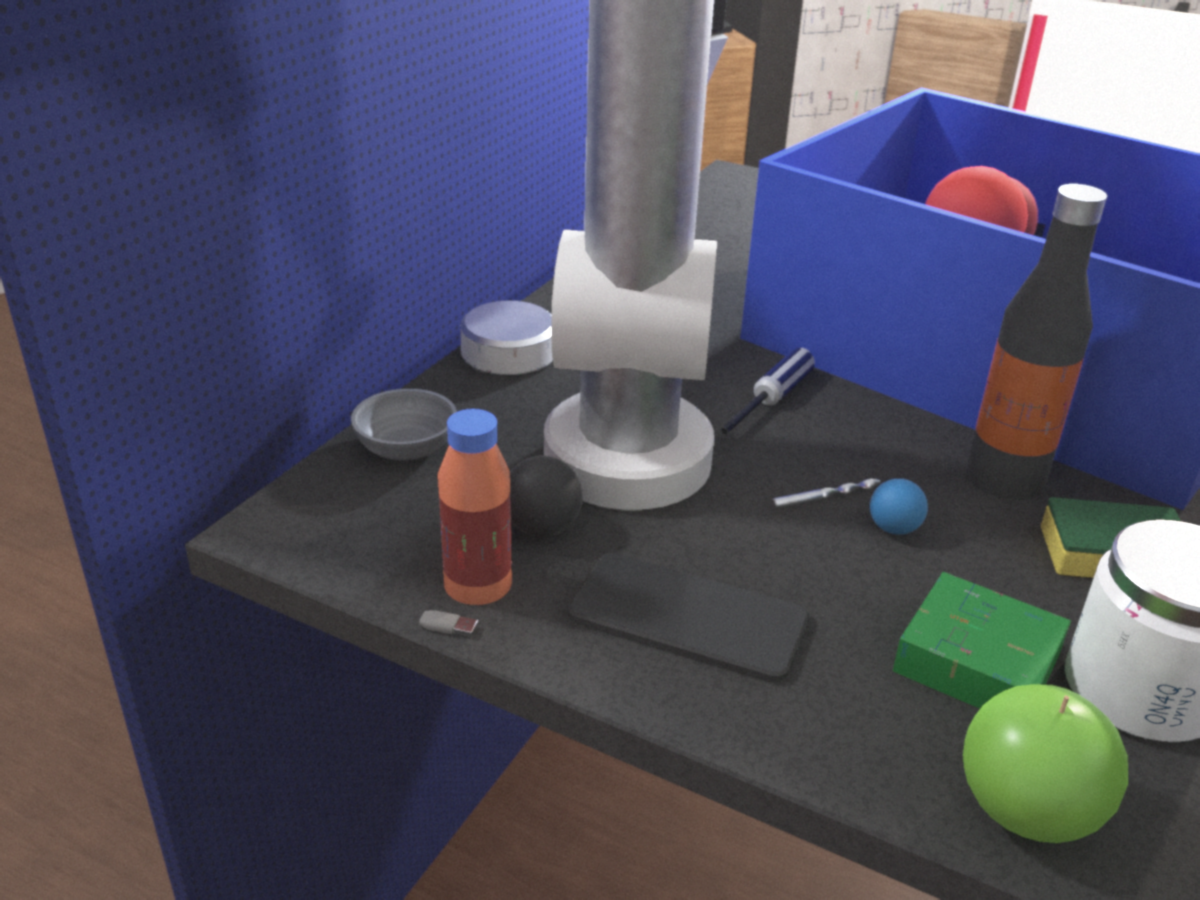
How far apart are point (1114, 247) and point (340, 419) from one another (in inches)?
29.70

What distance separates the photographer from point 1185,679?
0.639 meters

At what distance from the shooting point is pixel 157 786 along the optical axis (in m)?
0.987

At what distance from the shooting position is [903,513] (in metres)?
0.806

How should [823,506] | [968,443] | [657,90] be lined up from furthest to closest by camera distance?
1. [968,443]
2. [823,506]
3. [657,90]

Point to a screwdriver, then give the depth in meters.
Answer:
(776, 383), 0.962 meters

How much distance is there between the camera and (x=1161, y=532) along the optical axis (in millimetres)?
672

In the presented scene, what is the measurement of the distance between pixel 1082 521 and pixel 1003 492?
75 mm

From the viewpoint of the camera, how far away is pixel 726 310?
1.122 meters

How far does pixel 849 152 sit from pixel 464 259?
394mm

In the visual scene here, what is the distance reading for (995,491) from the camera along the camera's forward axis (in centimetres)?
87.3

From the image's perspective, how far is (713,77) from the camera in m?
1.799

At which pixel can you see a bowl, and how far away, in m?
[403,423], 0.923 m

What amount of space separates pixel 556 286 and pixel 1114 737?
16.97 inches

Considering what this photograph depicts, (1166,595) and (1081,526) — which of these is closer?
(1166,595)

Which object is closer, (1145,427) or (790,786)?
(790,786)

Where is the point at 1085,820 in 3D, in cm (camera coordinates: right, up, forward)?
(24.2, -18.4, 57.5)

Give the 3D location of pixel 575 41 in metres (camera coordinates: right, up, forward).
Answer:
(-0.027, 0.443, 1.254)

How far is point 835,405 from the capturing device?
97.9 centimetres
